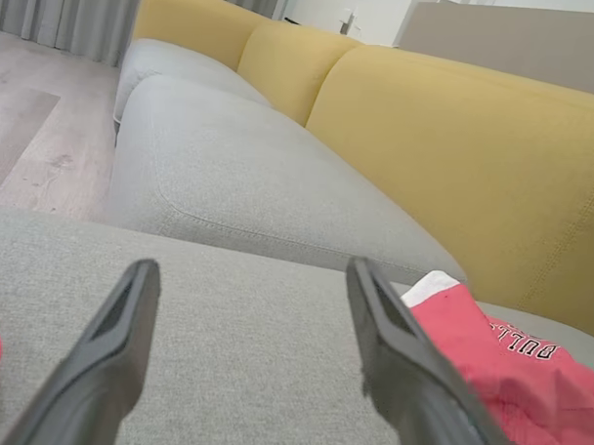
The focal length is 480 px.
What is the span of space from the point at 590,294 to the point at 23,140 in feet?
5.089

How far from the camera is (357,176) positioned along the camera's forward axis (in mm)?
1143

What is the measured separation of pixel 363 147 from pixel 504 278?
0.602m

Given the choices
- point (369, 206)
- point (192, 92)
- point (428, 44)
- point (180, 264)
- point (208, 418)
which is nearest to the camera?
point (208, 418)

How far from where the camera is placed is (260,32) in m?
2.484

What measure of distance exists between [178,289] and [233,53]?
2.545m

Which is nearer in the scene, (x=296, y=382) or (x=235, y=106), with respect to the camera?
(x=296, y=382)

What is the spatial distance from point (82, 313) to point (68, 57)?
3.213 m

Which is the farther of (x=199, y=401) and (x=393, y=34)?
(x=393, y=34)

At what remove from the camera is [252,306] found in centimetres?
35.2

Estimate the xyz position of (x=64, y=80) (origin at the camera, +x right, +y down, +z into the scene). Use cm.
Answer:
(-118.7, -73.1, 235.6)

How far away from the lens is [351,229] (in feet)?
2.429

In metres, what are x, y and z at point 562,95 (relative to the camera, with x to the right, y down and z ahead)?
(0.466, -0.225, 0.888)

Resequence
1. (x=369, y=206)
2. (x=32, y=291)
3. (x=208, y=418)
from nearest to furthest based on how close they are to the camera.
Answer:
(x=208, y=418) → (x=32, y=291) → (x=369, y=206)

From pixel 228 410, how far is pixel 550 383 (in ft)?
0.630

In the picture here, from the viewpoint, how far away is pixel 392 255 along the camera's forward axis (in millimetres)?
770

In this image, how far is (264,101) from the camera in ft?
5.960

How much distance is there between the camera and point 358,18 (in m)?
2.240

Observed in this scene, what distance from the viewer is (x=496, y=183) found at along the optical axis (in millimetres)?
891

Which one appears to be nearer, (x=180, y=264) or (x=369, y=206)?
(x=180, y=264)

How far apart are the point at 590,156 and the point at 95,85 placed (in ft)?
7.958

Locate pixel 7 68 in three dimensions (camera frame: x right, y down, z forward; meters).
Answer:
(-1.391, -0.745, 2.177)

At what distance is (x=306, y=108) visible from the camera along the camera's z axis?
5.765ft
